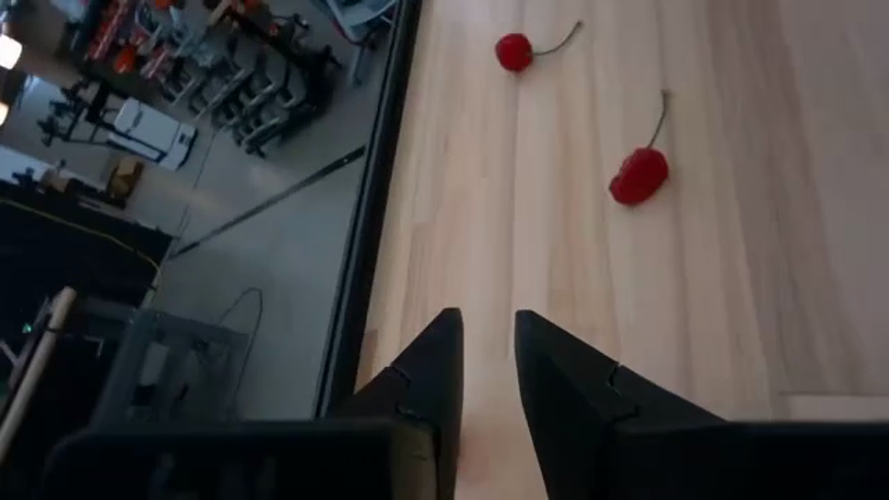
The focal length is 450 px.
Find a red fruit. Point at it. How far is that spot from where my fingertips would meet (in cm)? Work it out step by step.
Where the fingertips would meet: at (489, 332), depth ≈ 11.0 cm
Red fruit: at (643, 174), depth ≈ 21.2 cm
Ahead = object depth − fingertip depth = 21.2 − 11.0 = 10.2 cm
Right of the fingertips ≈ 8.3 cm
Down from the fingertips ≈ -5.7 cm
Total distance = √(ahead² + right² + down²) = √(10.2² + 8.3² + (-5.7)²) = 14.3 cm
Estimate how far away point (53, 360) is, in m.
1.920
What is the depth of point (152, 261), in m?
4.258
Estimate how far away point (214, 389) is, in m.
2.593
